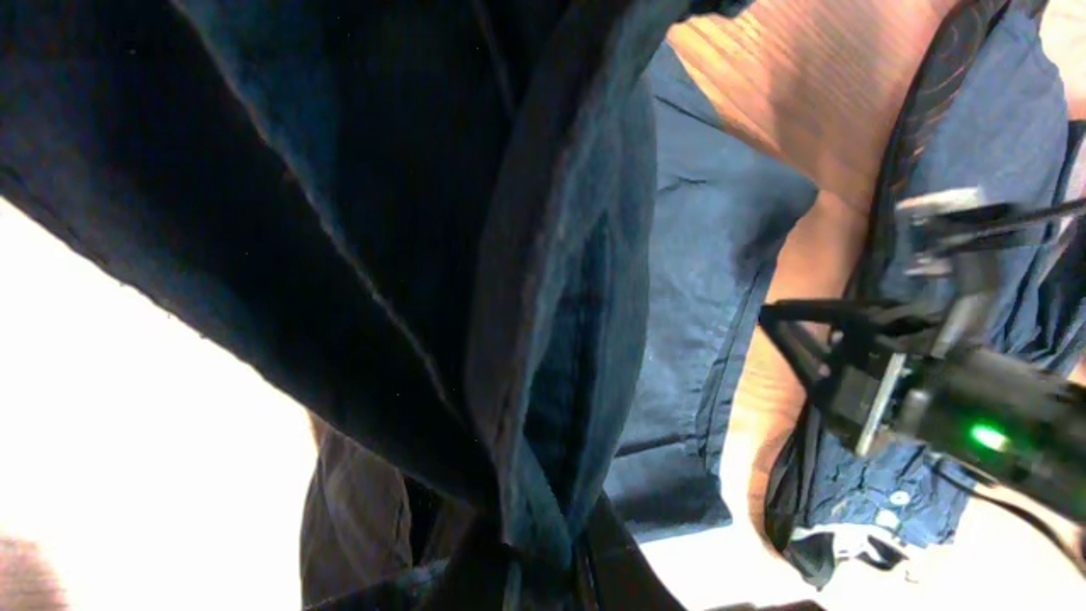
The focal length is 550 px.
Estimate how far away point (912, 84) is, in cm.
46.0
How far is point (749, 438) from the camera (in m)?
0.48
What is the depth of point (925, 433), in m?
0.27
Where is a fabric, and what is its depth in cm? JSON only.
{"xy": [733, 196], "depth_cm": 36.5}
